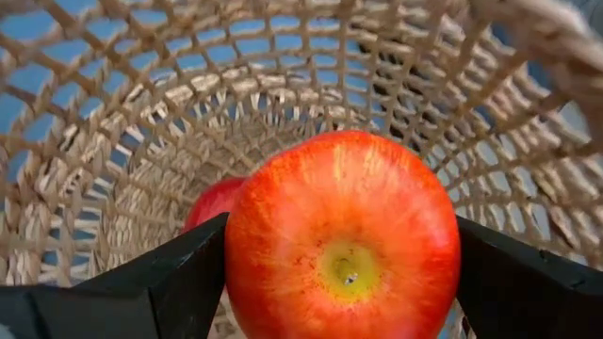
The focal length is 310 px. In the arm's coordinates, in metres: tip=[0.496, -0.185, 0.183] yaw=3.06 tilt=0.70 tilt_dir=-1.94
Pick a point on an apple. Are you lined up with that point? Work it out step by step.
Apple: at (343, 239)
Going straight down, the gripper lands at: (332, 223)
Error right in the image ≈ -0.007 m, ignoring height (the point only appears right of the landing spot because of the viewpoint)
Error up in the image ≈ -0.008 m
Image right, in the arm's axes = (cos(yaw), sin(yaw)) = (cos(3.06), sin(3.06)) = (-0.997, 0.082)
Image up, in the arm's axes = (-sin(yaw), cos(yaw)) = (-0.082, -0.997)
Move = error right × image right + error up × image up = -0.007 × (-0.997, 0.082) + (-0.008) × (-0.082, -0.997) = (0.008, 0.007) m
Target = tip + move = (0.496, -0.185) + (0.008, 0.007) = (0.504, -0.178) m
Length of the move = √(0.008² + 0.007²) = 0.011 m
Lined up (within 0.02 m)? 0.011 < 0.02, so yes
